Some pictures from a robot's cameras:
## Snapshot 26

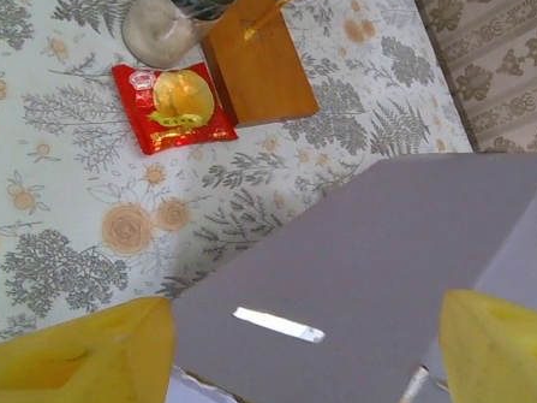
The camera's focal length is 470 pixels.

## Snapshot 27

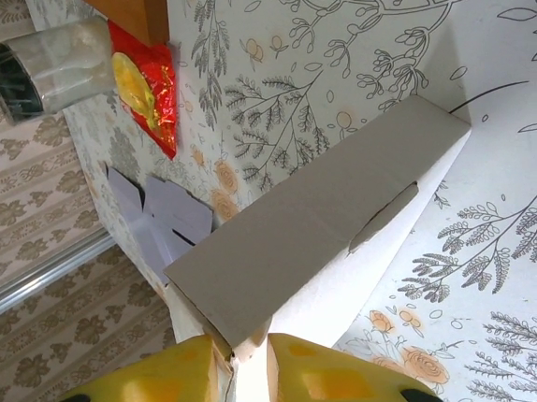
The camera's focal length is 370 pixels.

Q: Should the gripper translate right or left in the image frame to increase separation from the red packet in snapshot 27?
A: right
